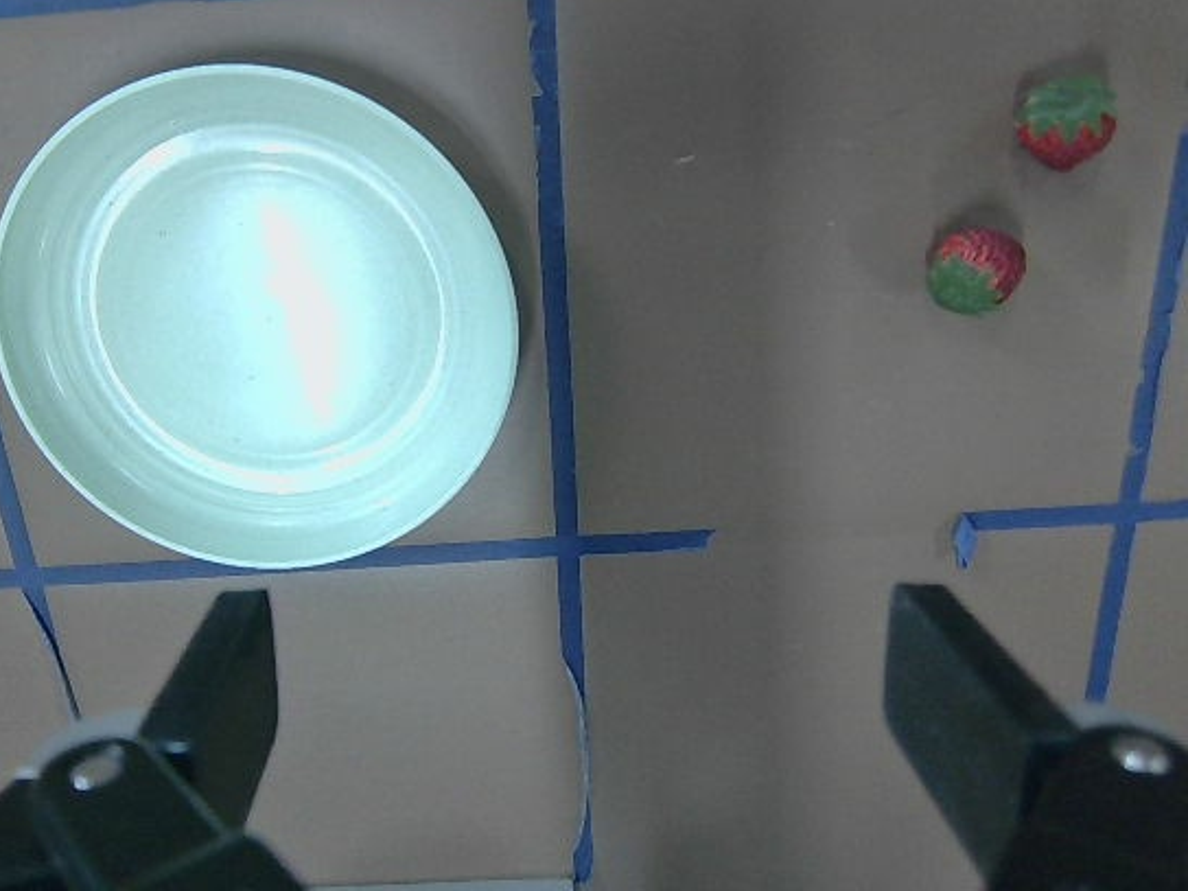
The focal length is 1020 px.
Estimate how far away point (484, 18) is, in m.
0.365
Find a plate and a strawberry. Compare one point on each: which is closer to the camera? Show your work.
Plate: at (252, 305), depth ≈ 39.7 cm
Strawberry: at (1064, 114), depth ≈ 35.0 cm
Compare the depths: 35.0 < 39.7
Answer: strawberry
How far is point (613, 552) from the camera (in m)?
0.442
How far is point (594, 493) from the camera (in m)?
0.432
